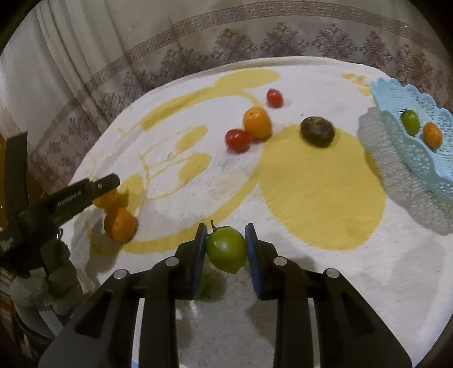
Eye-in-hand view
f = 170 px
Which of the green tomato at <225, 245> or the red cherry tomato at <238, 139> could a straight wire from the camera reach only using the longer length? the red cherry tomato
If you rotated this photo by 180 degrees, would the green tomato at <225, 245> be the higher of the two, compared with the red cherry tomato at <238, 139>? yes
With only the camera's flash as light, would the red cherry tomato at <238, 139> receive less flash light than the green tomato at <225, 245>? yes
Calling sorted(objects, key=lambda o: o.y) on pixel coordinates with y pointing down, which is first, the red cherry tomato at <238, 139> or the green tomato at <225, 245>? the red cherry tomato
